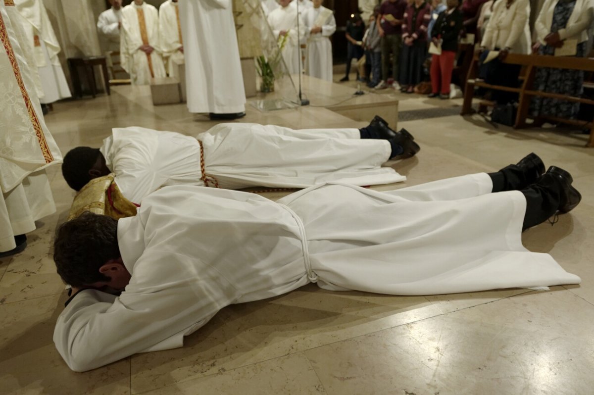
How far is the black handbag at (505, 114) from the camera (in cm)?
580.9
